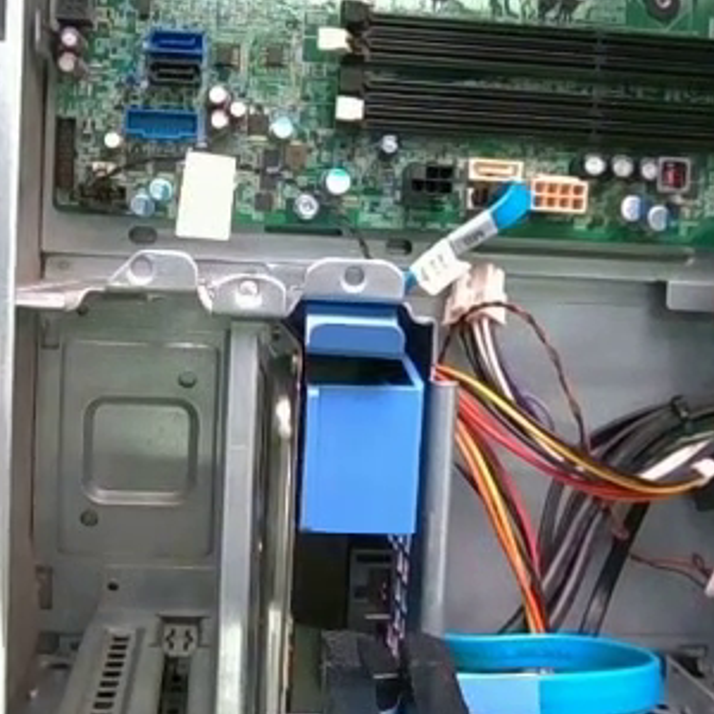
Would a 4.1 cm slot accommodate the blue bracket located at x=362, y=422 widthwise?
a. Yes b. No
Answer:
a
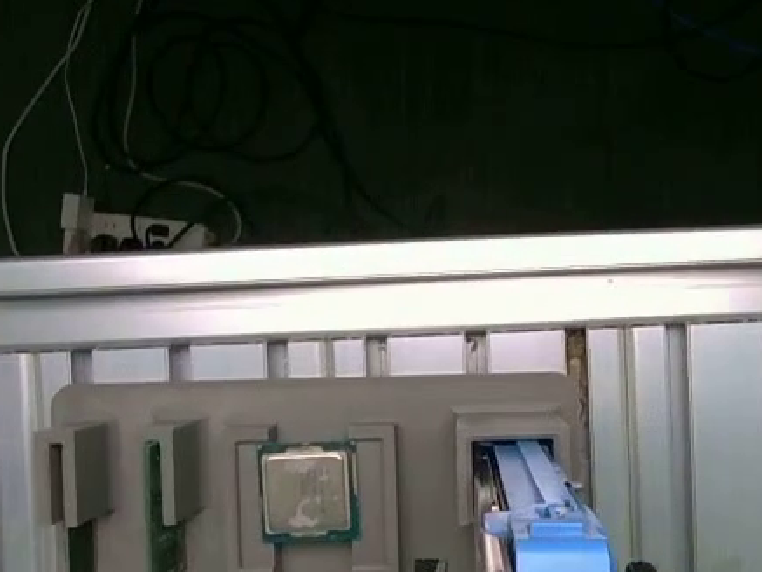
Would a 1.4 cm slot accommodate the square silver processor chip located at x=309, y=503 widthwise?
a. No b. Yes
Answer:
a
